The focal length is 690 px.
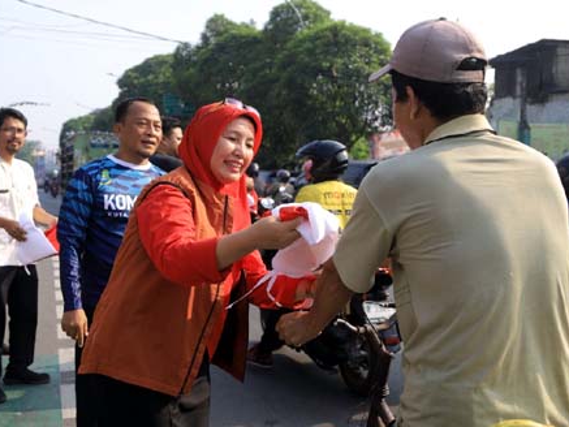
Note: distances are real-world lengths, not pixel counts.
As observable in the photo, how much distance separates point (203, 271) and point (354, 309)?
2.88 m

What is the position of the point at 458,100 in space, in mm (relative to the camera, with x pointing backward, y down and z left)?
(-1492, -247, -382)

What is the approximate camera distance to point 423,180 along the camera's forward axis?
1.39 meters

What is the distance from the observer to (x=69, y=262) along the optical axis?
10.8ft

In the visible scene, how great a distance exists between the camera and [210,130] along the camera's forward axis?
2035 millimetres

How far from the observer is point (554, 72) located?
23.4 metres

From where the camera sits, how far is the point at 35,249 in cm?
456

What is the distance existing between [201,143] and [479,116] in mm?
870

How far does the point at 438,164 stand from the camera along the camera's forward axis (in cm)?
140

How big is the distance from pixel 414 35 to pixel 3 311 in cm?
397

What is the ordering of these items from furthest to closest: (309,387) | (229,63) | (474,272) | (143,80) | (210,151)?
(143,80) > (229,63) > (309,387) > (210,151) > (474,272)

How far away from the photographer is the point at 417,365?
57.9 inches

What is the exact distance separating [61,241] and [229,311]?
1.37 meters

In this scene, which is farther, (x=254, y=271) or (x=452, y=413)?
(x=254, y=271)

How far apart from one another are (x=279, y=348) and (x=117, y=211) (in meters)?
2.75

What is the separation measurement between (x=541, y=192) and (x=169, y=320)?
43.1 inches

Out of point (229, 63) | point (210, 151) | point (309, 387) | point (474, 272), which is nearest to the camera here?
point (474, 272)

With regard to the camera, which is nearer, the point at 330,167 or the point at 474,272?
the point at 474,272

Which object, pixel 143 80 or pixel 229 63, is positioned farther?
pixel 143 80

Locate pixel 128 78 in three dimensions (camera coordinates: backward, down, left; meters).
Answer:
(-65.39, -12.57, 14.53)

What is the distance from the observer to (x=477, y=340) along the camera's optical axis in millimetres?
1380

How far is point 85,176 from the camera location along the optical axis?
3.36 meters

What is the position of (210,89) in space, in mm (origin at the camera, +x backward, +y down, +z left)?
(-35234, -6294, 3741)
